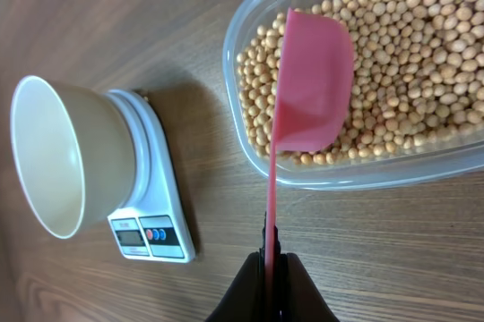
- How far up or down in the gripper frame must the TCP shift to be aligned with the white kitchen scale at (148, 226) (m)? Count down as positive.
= 0.151
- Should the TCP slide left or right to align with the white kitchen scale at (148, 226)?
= left
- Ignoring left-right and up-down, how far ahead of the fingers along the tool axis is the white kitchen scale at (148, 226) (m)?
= 0.217
